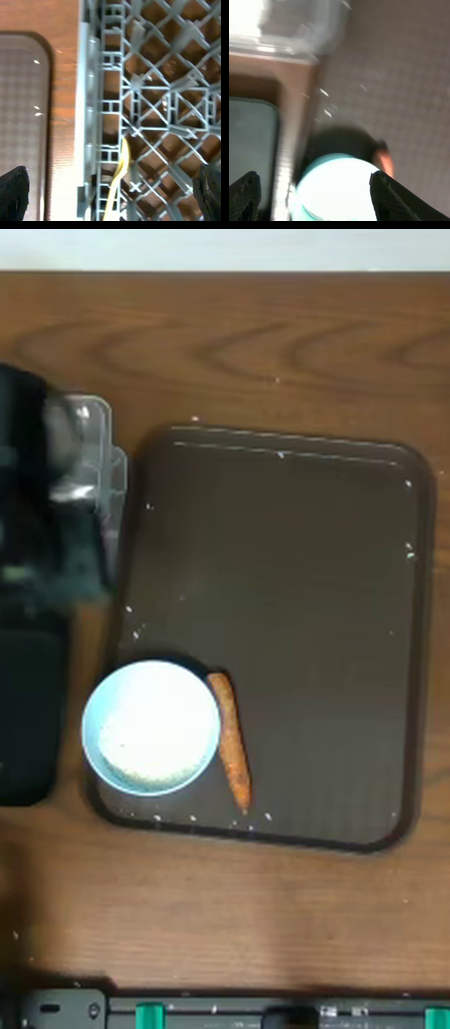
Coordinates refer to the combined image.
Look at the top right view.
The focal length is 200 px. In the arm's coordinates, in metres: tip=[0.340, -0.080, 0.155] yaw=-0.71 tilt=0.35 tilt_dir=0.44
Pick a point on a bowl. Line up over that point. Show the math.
Bowl: pixel (338, 188)
Going straight down, the gripper lands at: (294, 119)
Gap right in the image ≈ 0.058 m
Gap up in the image ≈ -0.093 m
Image right, in the arm's axes = (cos(yaw), sin(yaw)) = (cos(-0.71), sin(-0.71)) = (0.758, -0.652)
Image up, in the arm's axes = (-sin(yaw), cos(yaw)) = (0.652, 0.758)
Move = gap right · image right + gap up · image up = 0.058 · (0.758, -0.652) + (-0.093) · (0.652, 0.758) = (-0.017, -0.108) m
Goal = tip + move = (0.340, -0.080) + (-0.017, -0.108) = (0.323, -0.188) m
Distance to move = √((-0.017)² + (-0.108)²) = 0.109 m
Lined up before the move (within 0.02 m)? 0.109 ≥ 0.02, so no
